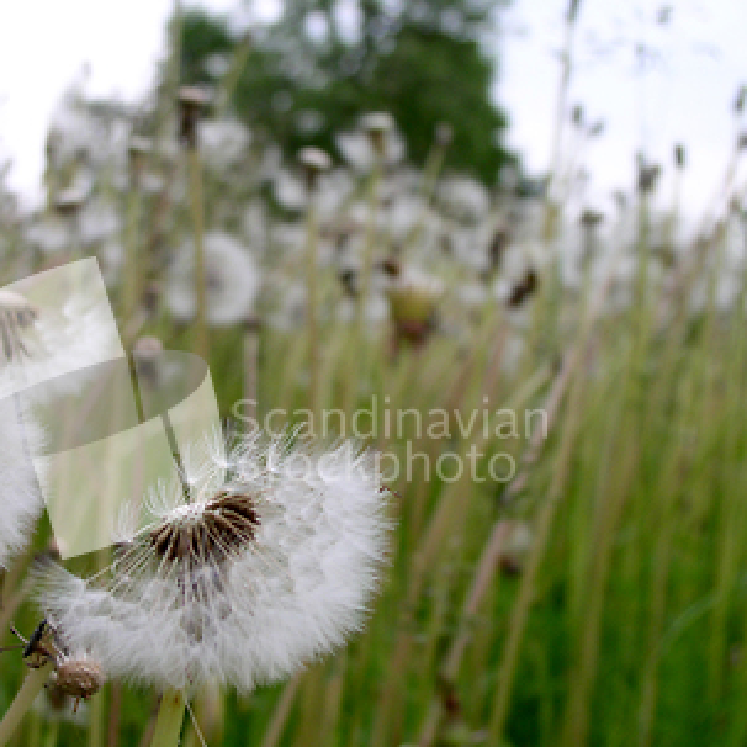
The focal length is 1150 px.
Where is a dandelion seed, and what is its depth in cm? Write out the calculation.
Pixel: (232, 573)
Opposite edges: (72, 649), (383, 499)
Size in pixels = sqrt((383 - 72)^2 + (649 - 499)^2) = 345 px
True size: about 4.8 cm
Distance from the camera = focal length * true size / size in pixels = 1150 * 4.8 / 345 = 16.0 cm
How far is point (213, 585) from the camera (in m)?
0.158
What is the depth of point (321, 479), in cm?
17.1
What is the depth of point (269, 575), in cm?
16.3
